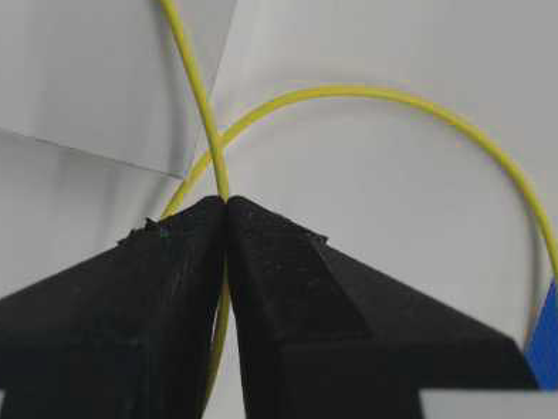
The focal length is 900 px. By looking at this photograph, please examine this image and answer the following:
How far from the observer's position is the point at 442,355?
3.02 inches

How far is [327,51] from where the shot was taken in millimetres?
201

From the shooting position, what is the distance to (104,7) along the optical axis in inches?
6.94

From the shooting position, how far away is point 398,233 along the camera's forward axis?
0.212 meters

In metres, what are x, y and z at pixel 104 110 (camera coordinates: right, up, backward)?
(-0.035, 0.020, -0.180)

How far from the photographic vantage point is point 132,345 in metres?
0.075

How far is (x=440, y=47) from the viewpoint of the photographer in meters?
0.204

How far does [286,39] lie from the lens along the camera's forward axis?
0.199m

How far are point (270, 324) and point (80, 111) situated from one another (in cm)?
10.3

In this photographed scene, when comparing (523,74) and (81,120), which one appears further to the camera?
(523,74)

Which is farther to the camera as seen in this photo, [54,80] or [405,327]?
[54,80]

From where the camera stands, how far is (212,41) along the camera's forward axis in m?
0.180

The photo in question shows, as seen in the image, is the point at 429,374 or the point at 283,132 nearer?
the point at 429,374

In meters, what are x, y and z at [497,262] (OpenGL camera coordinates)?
(0.051, -0.012, -0.217)

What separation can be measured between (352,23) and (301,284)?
111 millimetres

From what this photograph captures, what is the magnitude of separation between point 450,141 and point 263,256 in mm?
103

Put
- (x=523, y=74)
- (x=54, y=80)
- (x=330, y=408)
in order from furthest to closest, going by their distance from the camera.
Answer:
(x=523, y=74), (x=54, y=80), (x=330, y=408)

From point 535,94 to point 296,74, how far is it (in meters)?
0.056

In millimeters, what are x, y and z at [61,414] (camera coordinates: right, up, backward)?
(-16, -16, -68)

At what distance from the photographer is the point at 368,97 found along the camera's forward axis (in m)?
0.204

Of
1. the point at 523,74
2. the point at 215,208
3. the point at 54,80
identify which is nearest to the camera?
the point at 215,208

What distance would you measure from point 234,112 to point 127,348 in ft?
0.427

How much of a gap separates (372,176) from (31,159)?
0.252 ft
